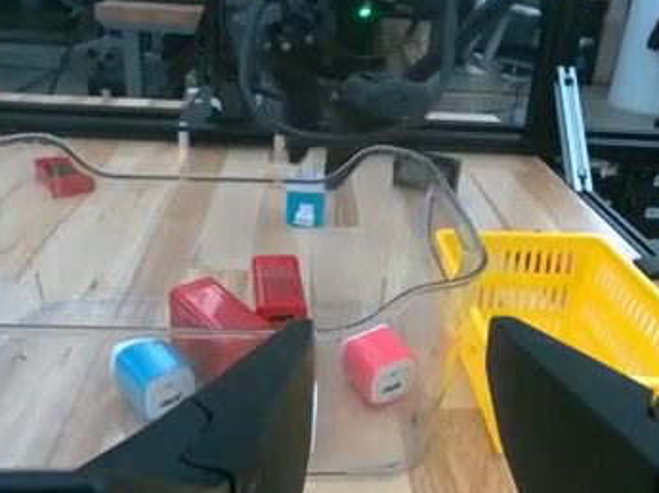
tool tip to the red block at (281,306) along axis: 20.1 centimeters.
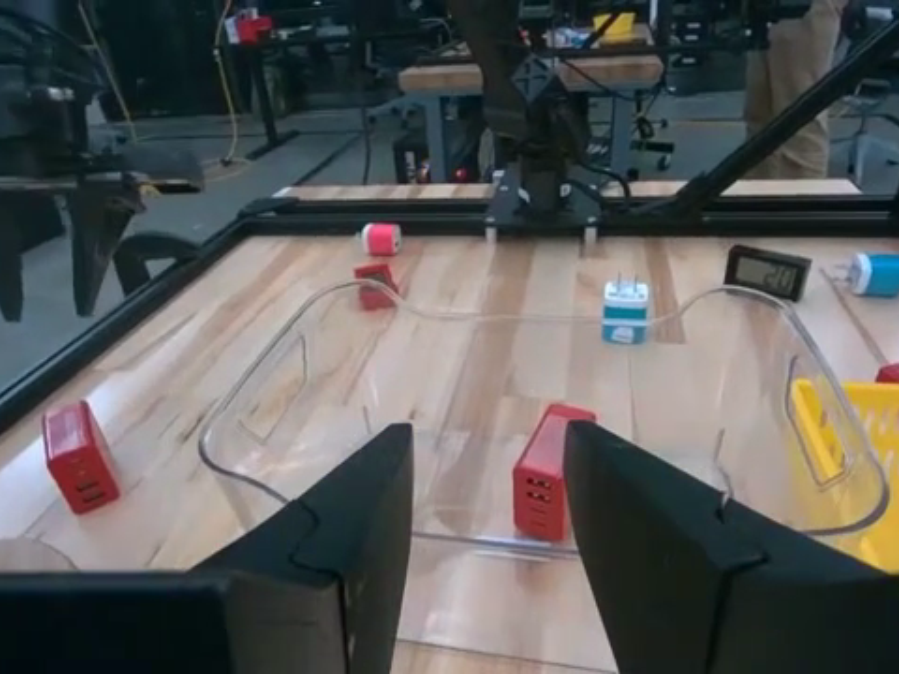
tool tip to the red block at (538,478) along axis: 16.9 centimeters.
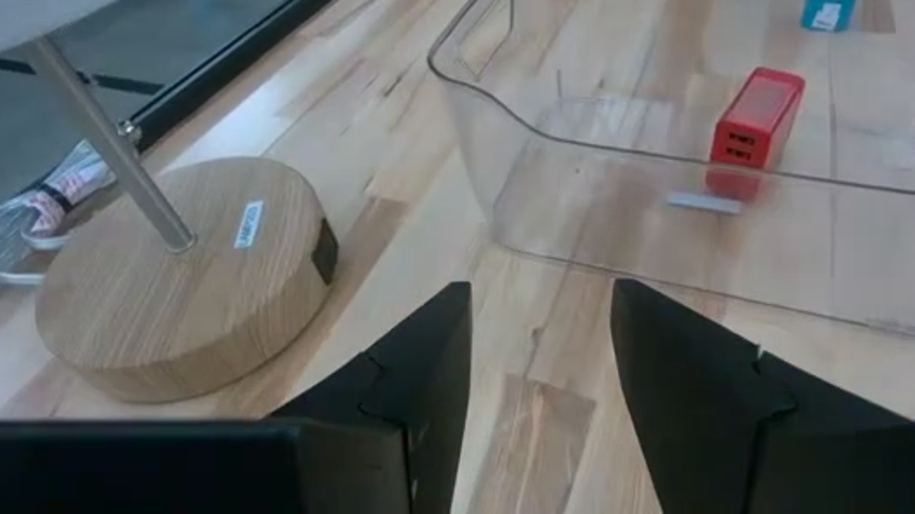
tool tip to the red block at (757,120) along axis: 18.7 centimeters.
